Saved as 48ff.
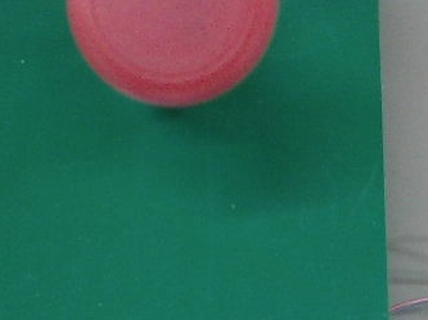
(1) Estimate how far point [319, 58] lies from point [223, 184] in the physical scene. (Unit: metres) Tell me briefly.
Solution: approx 0.047 m
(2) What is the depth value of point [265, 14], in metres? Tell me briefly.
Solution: It's roughly 0.139 m from the lens.
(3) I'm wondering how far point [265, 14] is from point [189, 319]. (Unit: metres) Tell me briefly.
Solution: Estimated: 0.100 m.
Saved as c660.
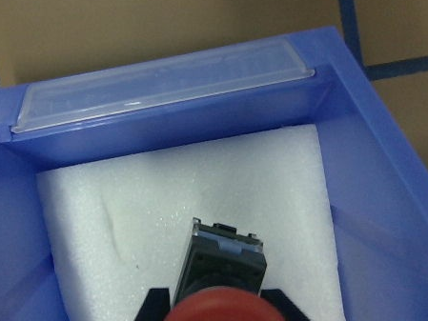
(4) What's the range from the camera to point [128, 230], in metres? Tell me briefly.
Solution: 0.278 m or so.
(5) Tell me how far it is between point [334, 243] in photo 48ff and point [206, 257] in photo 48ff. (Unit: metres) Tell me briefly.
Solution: Roughly 0.040 m.
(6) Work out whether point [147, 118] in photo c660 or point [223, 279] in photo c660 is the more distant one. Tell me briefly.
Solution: Point [147, 118] in photo c660 is deeper.
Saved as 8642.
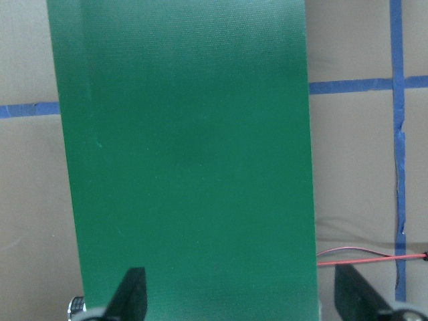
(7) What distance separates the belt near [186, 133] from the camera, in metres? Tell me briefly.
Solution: I'd say 0.187 m.
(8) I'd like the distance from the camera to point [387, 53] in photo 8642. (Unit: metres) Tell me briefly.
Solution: I'd estimate 0.256 m.
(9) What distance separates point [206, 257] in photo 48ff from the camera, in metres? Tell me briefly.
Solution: 0.186 m, roughly.
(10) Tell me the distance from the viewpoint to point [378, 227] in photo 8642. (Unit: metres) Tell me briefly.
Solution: Its depth is about 0.270 m.
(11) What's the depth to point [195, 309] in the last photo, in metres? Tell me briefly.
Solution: About 0.199 m from the camera.
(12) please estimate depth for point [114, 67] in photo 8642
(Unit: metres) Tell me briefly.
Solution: 0.181 m.
